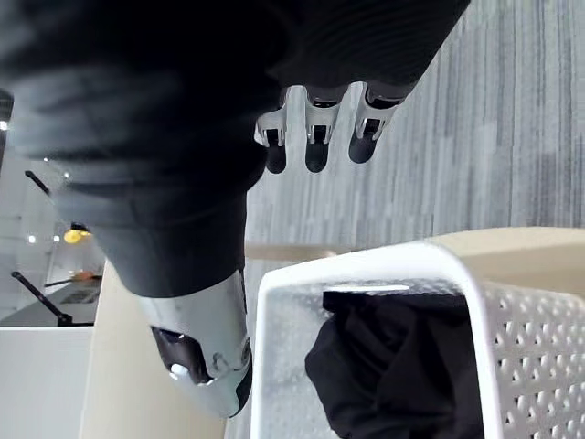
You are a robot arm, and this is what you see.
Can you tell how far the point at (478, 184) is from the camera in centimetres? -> 60.7
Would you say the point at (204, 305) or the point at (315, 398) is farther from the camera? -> point at (315, 398)
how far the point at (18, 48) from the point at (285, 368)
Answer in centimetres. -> 37.2
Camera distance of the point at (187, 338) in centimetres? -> 8.1
